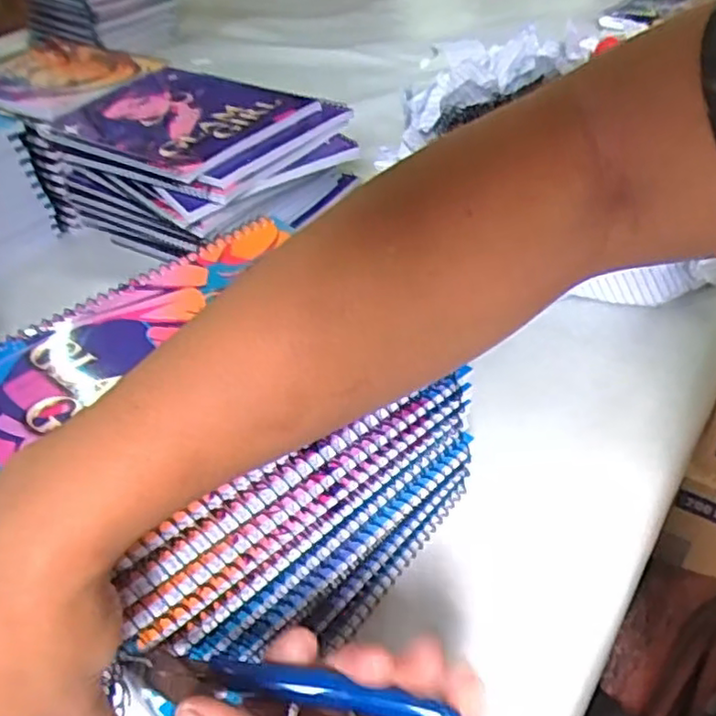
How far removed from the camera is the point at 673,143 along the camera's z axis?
0.617 ft

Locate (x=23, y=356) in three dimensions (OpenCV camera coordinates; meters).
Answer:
(-0.163, -0.001, 0.322)

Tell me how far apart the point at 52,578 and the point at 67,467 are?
30 mm

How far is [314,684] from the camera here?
234 mm

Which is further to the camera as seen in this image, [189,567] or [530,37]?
[530,37]

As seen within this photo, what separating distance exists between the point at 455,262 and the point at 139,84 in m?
0.517

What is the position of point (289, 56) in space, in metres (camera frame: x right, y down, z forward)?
(-0.106, -0.468, 1.023)

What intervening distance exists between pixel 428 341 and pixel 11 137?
527 millimetres

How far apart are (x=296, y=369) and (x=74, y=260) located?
507 millimetres

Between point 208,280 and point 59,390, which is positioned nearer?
point 59,390

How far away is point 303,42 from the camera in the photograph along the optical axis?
1.051m

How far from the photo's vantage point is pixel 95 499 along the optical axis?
0.176 m

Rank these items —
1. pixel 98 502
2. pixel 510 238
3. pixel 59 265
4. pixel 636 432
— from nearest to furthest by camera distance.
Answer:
pixel 98 502
pixel 510 238
pixel 636 432
pixel 59 265

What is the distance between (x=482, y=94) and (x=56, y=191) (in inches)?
15.87

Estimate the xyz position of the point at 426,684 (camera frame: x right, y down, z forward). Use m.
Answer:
(0.024, 0.114, 0.231)

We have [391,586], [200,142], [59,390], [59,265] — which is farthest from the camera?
[59,265]

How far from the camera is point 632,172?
197mm

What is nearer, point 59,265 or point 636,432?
point 636,432

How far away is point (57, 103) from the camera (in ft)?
1.972

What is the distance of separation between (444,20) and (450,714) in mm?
1127

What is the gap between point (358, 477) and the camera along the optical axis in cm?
30.2

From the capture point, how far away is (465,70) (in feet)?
1.916

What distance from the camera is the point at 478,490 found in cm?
38.0
